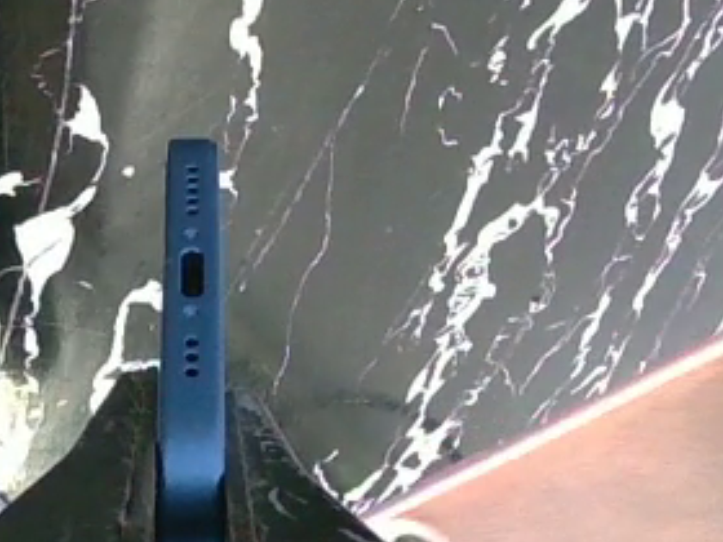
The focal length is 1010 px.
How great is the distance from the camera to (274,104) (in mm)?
225

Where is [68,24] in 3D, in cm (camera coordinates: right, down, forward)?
(-5.2, -4.4, 17.3)

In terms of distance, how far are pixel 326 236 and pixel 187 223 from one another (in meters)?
0.14

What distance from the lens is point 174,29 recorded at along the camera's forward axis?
19.2 centimetres

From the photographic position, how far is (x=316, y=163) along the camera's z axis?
0.25 m

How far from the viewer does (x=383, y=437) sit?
0.38 metres

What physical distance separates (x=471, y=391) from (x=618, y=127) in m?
0.12

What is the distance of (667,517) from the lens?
177 millimetres

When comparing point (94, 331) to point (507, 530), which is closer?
point (507, 530)

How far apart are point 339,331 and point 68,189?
0.13 meters

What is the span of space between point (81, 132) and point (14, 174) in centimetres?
1.5

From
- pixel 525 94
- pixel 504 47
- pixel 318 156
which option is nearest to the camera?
pixel 318 156

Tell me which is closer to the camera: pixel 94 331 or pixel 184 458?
pixel 184 458

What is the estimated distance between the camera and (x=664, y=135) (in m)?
0.38

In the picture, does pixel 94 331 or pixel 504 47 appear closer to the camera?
pixel 94 331

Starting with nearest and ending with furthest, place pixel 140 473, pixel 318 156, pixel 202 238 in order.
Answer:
1. pixel 140 473
2. pixel 202 238
3. pixel 318 156

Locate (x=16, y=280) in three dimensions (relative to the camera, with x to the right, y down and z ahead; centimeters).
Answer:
(-7.2, 0.2, 20.2)

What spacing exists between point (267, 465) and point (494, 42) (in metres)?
0.19

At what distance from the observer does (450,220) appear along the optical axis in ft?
1.02

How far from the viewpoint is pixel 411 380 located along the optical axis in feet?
1.19

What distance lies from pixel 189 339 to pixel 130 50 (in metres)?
0.09

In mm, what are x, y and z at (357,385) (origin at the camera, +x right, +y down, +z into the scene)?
(-2, 38, 339)

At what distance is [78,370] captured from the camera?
0.23 metres
